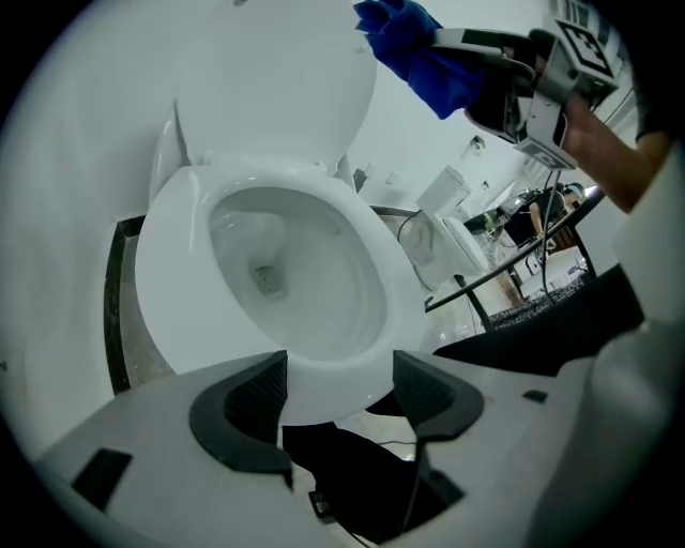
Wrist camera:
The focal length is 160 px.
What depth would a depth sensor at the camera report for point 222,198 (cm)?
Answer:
Around 19.5cm
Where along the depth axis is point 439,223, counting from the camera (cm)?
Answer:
Around 88.3cm
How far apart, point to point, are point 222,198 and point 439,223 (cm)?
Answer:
Around 104.6cm
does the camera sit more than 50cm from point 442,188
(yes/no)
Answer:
Yes
